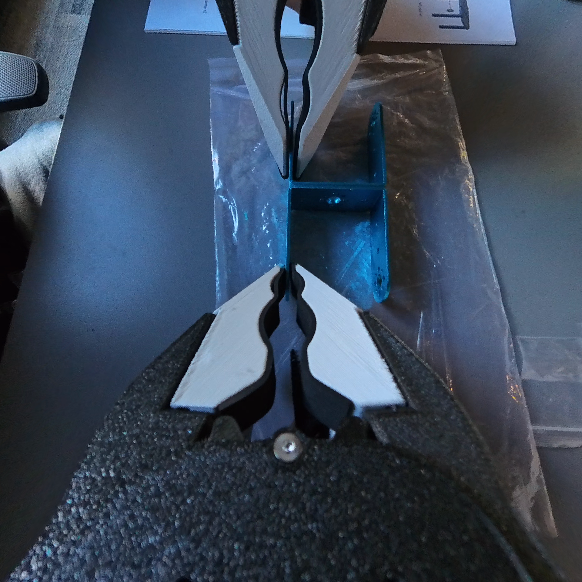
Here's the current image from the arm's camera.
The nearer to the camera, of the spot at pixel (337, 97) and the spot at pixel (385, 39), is the spot at pixel (337, 97).
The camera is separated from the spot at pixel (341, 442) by 53mm.
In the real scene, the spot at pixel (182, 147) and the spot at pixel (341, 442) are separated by 200mm, point to point.
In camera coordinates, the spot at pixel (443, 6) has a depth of 194mm.
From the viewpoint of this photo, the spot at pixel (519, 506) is 129mm away.
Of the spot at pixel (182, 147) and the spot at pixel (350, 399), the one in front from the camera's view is the spot at pixel (350, 399).
